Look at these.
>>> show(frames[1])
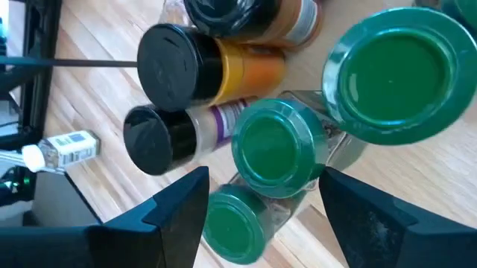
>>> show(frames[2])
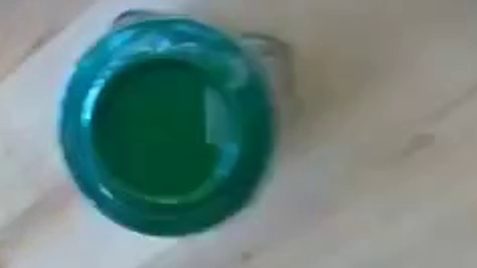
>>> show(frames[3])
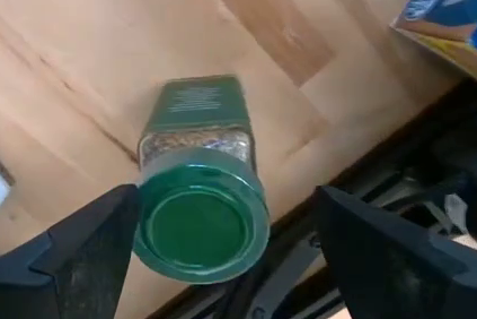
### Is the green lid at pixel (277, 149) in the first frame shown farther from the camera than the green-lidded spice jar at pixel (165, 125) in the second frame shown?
Nope

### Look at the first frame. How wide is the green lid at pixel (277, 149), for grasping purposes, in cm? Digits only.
3.9

